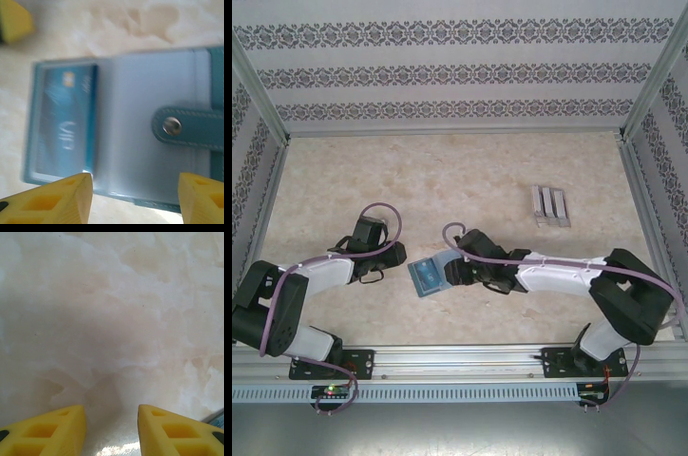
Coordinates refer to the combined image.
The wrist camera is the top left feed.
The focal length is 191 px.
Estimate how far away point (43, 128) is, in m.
0.156
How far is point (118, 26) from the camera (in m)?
0.149
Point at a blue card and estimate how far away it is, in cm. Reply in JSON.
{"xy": [66, 127], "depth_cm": 14.8}
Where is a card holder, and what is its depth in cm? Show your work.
Pixel: (129, 132)
Edges: (124, 54), (134, 203)
Size in the image = √((134 − 124)² + (203 − 54)²) = 149 px
Real size ≈ 10.5 cm
Distance = focal length × real size / size in the image = 191 × 10.5 / 149 = 13.5 cm
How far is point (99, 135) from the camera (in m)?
0.139
